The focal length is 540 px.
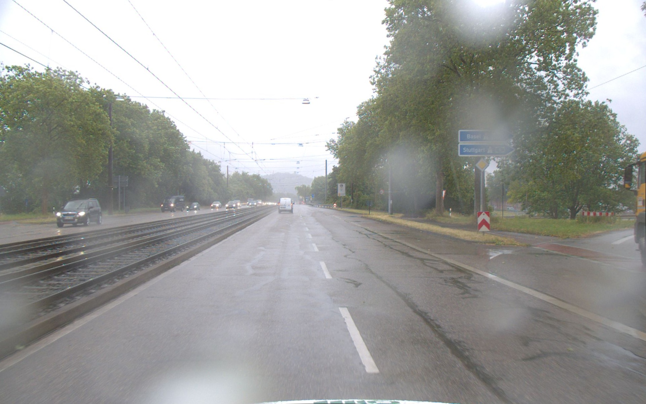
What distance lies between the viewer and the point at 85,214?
33.9 meters

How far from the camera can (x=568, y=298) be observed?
8.92 m

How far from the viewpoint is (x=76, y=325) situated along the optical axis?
6.68 metres

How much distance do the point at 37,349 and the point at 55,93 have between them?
47.6m

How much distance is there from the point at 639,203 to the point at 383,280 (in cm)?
913

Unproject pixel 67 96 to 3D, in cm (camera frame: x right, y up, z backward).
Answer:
(-2338, 877, -4869)

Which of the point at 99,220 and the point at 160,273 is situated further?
the point at 99,220

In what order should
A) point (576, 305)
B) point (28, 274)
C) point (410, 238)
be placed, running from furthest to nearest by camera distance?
point (410, 238) → point (28, 274) → point (576, 305)

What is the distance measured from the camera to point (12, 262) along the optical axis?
15536 millimetres

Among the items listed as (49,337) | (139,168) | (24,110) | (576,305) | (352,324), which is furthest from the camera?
(139,168)

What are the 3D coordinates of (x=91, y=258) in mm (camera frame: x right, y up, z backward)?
(-6830, -1638, -15672)

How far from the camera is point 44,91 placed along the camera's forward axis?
152 ft

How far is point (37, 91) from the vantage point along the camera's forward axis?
4698cm

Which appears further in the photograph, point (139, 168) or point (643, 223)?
point (139, 168)

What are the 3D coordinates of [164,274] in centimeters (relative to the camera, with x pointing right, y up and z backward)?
(-340, -151, -1129)

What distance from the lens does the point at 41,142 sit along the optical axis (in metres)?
51.7

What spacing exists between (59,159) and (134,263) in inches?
1794

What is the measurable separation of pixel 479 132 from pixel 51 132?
4341 centimetres

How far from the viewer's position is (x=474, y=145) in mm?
24656

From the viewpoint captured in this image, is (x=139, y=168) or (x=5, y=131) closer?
(x=5, y=131)

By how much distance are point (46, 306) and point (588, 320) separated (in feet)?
25.8

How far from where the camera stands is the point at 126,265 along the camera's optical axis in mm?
14431

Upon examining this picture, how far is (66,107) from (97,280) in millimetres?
43306
